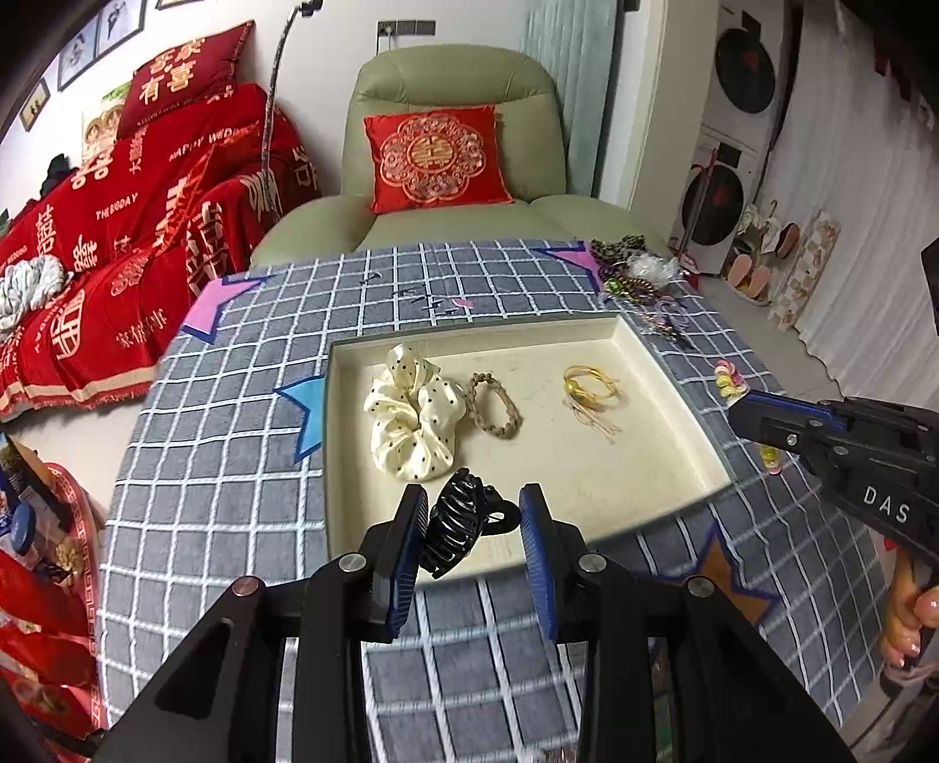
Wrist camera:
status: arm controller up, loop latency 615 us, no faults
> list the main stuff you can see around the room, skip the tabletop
green armchair, red cushions, red-covered sofa, stacked laundry machines, curtains
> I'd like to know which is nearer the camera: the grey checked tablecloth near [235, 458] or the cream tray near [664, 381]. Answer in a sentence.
The grey checked tablecloth is closer to the camera.
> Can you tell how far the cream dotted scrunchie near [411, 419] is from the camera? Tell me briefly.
Estimated at 10.0 inches.
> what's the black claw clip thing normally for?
It's for holding hair up or back.
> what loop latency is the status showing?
615 us
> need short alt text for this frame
Gripper over a table in a living room
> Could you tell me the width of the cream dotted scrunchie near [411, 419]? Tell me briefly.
Something like 2.8 inches.
